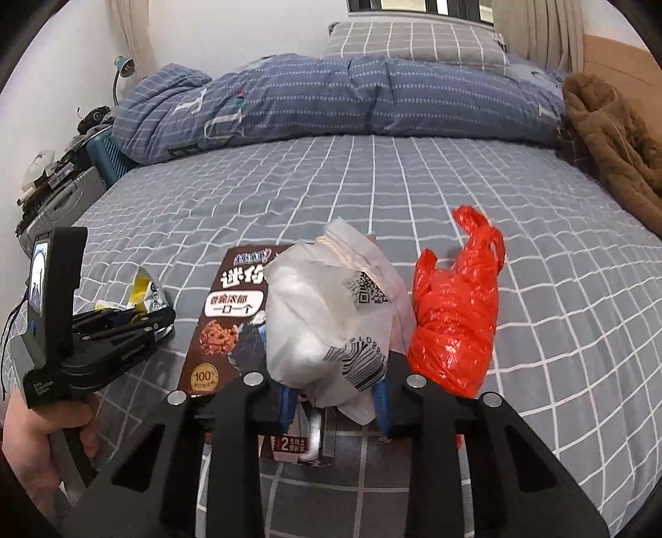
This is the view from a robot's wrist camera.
Please determine whether the folded blue duvet located at (x=331, y=99) is closer to the camera than the dark brown cookie box located at (x=226, y=319). Answer in JSON. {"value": false}
Please determine whether the red plastic bag located at (x=455, y=311) is closer to the camera than the wrapper located at (x=147, y=290). Answer in JSON. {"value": true}
Please determine whether the point at (x=384, y=392) is closer to the camera than the point at (x=335, y=169). Answer in JSON. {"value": true}
Please determine whether the point at (x=383, y=486) is closer to the camera than the white plastic bag located at (x=331, y=315). Answer in JSON. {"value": false}
Please determine whether the point at (x=250, y=407) is closer to the camera than the point at (x=197, y=178). Answer in JSON. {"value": true}
How much distance lies between the white plastic bag located at (x=331, y=315) and the dark brown cookie box located at (x=226, y=319), point to point in metres? Answer in JSON. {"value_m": 0.096}
